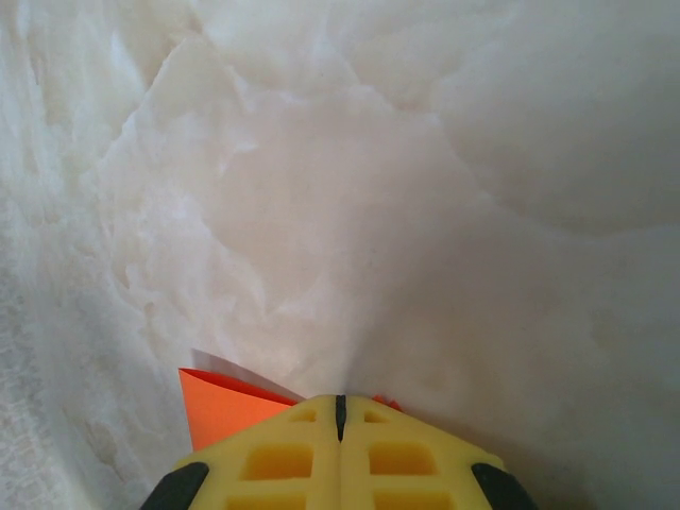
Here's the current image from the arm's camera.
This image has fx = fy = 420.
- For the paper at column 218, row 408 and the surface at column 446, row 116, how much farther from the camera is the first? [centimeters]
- ~5.6 centimeters.
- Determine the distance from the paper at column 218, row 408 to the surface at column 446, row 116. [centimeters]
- ~10.3 centimeters.
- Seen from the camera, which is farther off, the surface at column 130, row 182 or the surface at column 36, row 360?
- The surface at column 36, row 360.
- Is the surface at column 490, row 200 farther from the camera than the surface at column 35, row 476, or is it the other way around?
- The surface at column 35, row 476.
